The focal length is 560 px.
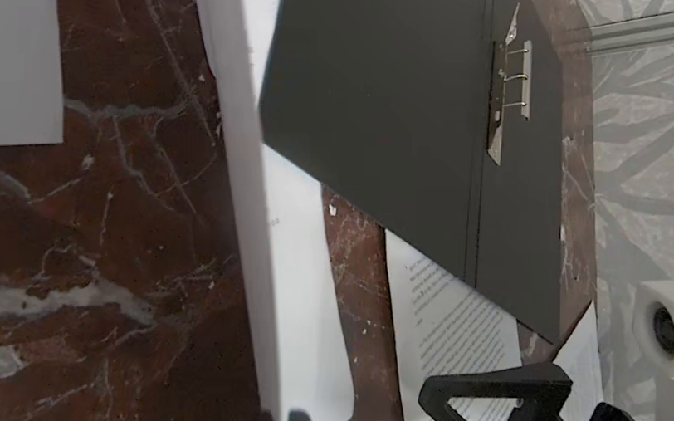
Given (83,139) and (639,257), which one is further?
(639,257)

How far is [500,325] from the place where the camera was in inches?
18.85

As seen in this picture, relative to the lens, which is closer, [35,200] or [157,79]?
[35,200]

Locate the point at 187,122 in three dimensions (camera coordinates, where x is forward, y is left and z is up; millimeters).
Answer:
(202, 56, 31)

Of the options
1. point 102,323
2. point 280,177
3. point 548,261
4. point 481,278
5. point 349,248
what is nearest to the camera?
point 102,323

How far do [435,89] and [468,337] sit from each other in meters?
0.17

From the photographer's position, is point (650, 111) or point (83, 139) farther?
point (650, 111)

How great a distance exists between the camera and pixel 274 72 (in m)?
0.24

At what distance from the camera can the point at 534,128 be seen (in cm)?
58.2

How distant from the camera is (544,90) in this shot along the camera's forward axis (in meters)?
0.62

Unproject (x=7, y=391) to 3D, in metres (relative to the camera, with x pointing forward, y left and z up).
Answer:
(0.152, 0.090, -0.045)

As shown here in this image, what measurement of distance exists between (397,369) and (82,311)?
8.05 inches

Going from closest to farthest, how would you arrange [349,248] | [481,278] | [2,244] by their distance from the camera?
[2,244] → [349,248] → [481,278]

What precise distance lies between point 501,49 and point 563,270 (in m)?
0.28

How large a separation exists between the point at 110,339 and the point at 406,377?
202 millimetres

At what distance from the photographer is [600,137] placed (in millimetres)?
887

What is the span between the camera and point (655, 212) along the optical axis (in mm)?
831

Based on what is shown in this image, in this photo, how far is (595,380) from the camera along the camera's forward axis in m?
0.75

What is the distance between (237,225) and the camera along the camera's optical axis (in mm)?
228

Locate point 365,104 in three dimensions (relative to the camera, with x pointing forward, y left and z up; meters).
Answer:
(0.307, -0.015, 0.056)

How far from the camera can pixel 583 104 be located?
2.597 ft

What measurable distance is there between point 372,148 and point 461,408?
0.17 m

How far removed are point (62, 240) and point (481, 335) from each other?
1.130 ft
